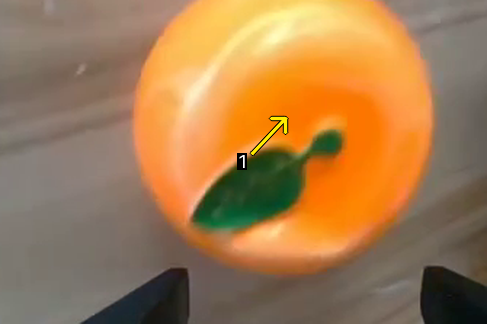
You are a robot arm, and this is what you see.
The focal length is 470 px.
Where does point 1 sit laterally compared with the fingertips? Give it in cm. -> Left 0.7 cm.
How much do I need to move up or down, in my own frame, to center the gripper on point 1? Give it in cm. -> Up 4.3 cm.
